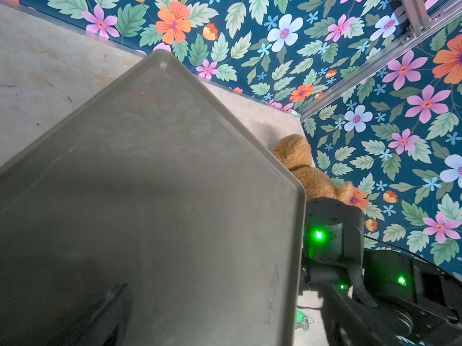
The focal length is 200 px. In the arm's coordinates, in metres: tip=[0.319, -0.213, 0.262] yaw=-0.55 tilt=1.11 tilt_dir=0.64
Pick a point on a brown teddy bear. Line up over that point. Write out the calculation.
Brown teddy bear: at (291, 151)
Going straight down, the gripper lands at: (189, 296)
Offset right in the image: about 0.301 m
Offset up in the image: about 0.303 m
Image right, in the arm's axes = (cos(yaw), sin(yaw)) = (cos(-0.55), sin(-0.55)) = (0.853, -0.523)
Image up, in the arm's axes = (-sin(yaw), cos(yaw)) = (0.523, 0.853)
Move = offset right * image right + offset up * image up = 0.301 * (0.853, -0.523) + 0.303 * (0.523, 0.853) = (0.415, 0.101) m
Goal = tip + move = (0.319, -0.213) + (0.415, 0.101) = (0.734, -0.112) m
Distance to move = sqrt(0.415^2 + 0.101^2) = 0.427 m
Lined up already (within 0.02 m)? 0.427 >= 0.02, so no
